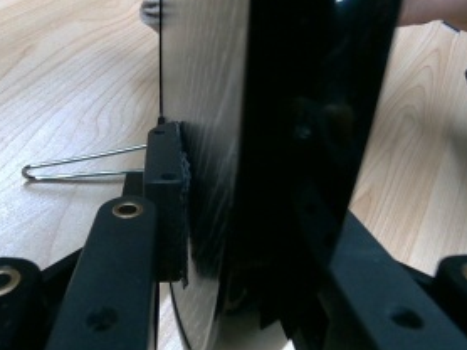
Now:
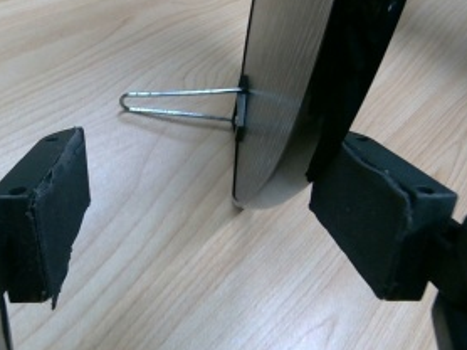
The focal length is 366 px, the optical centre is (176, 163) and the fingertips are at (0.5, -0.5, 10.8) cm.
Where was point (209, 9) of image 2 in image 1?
[124, 23]
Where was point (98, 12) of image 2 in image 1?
out of view
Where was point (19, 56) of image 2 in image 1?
out of view
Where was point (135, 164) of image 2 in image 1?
[42, 240]
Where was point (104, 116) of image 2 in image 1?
[4, 184]
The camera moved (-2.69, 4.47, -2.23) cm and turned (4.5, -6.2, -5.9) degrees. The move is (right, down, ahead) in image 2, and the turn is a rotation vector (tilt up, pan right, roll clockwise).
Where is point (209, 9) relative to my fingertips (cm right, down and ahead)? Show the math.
In image 1: (124, 23)
Lens distortion: small
Corrected for the turn = (124, 23) rotated by (-4.5, 6.2, 5.9) degrees = (177, 54)
Disparity in y = 54 - 9 = 45 px
Pixels from centre = 54 - 163 = -109 px
Depth = (focal length × move down - pixels from centre × move ahead) / disparity = (366 × 4.47 - (-109) × (-2.23)) / 45 = (1636.02 - 243.07) / 45 = 1392.95 / 45 = 31.0 cm
Right of the camera = (x - centre x) × depth / focal length = (209 - 176) × 31.0 / 366 = 2.8 cm
Down from the camera = (y - centre y) × depth / focal length = (9 - 163) × 31.0 / 366 = -13.0 cm
From the fingertips = (right, down, depth) - fingertips = (2.8, -13.0, 31.0) - (0.5, -0.5, 10.8) = (2.3, -12.5, 20.2) cm
Between the fingers? no
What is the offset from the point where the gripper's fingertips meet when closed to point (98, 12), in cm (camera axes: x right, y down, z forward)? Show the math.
In image 1: out of view, so can't triangulate
Estimated depth ≈ 27.2 cm
Right of the camera = (x - centre x) × depth / focal length = (98 - 176) × 27.2 / 366 = -5.8 cm
Down from the camera = (y - centre y) × depth / focal length = (12 - 163) × 27.2 / 366 = -11.2 cm
From the fingertips = (right, down, depth) - fingertips = (-5.8, -11.2, 27.2) - (0.5, -0.5, 10.8) = (-6.3, -10.7, 16.4) cm
Between the fingers? no
